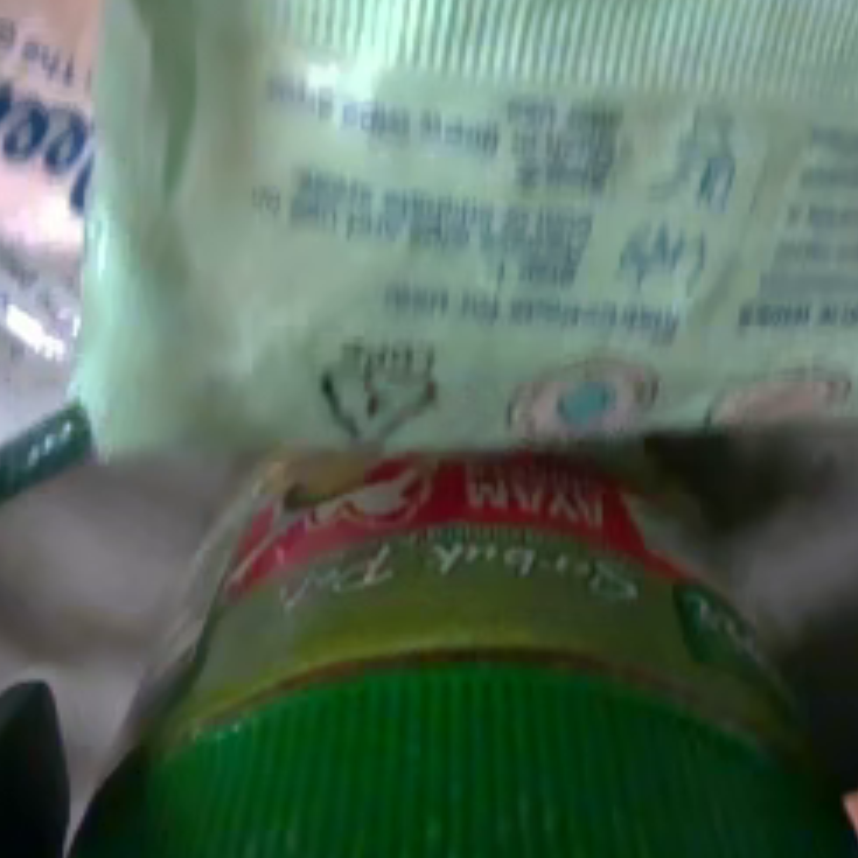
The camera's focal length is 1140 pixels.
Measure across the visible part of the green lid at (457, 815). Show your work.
Real size ~ 5.2 cm
Opposite edges: (89, 815), (842, 815)
Apparent size = 842 - 89 = 753 px
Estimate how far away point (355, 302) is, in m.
0.08
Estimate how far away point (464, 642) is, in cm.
7.7
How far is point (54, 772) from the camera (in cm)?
9.1
